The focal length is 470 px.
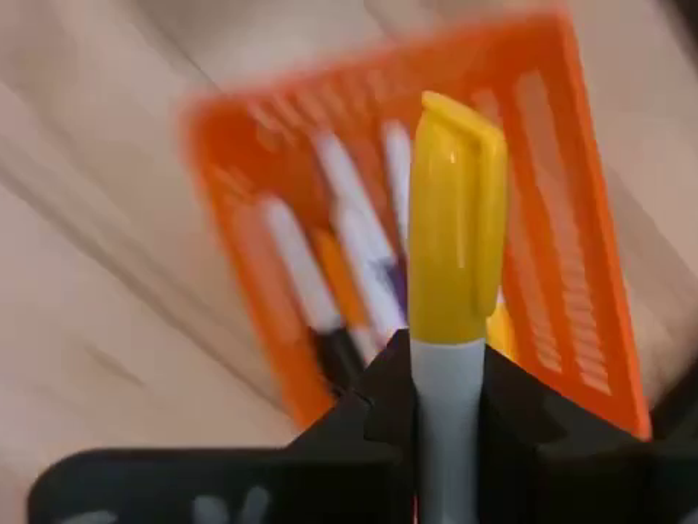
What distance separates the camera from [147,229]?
174mm

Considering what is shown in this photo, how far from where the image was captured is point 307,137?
167 millimetres

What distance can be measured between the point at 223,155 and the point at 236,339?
0.077 metres

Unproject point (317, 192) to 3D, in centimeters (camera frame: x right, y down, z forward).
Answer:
(-1.1, -2.6, 18.1)

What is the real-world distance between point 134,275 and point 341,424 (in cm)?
13.5

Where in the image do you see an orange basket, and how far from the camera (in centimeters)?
(576,277), 16.5 centimeters

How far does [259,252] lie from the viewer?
177mm

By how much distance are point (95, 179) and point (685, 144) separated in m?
0.250

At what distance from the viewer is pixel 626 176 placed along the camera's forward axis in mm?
206

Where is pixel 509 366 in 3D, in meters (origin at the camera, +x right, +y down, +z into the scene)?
(0.029, 0.019, 0.082)

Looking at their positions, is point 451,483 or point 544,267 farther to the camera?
point 544,267

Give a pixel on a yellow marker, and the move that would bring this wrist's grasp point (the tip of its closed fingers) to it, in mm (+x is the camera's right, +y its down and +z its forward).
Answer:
(455, 248), offset (-4, -21, -39)

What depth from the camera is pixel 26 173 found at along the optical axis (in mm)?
165

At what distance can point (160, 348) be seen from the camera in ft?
0.594

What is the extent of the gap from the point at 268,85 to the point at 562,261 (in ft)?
0.390

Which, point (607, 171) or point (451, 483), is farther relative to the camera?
point (607, 171)

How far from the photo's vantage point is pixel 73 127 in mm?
165

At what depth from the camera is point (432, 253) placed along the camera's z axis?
70mm

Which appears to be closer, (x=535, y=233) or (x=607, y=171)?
(x=535, y=233)
